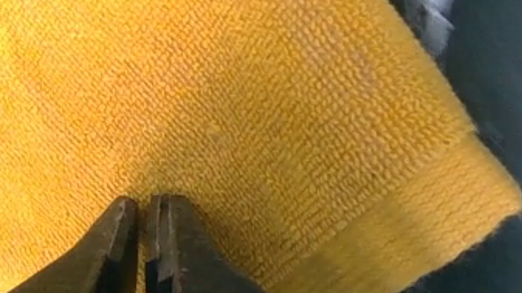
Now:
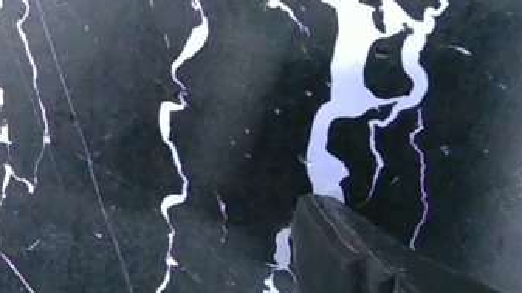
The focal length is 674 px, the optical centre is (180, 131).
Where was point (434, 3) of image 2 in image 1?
out of view
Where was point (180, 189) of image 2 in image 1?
out of view
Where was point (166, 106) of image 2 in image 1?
out of view
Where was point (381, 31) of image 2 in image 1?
out of view
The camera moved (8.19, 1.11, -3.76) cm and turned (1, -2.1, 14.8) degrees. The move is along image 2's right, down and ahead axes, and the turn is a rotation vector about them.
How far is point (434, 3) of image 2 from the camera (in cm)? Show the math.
Same point in image 1: out of view, so can't triangulate
Depth by eye: about 12.8 cm
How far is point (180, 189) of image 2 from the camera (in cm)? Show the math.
Same point in image 1: out of view, so can't triangulate
Depth by eye: about 16.4 cm
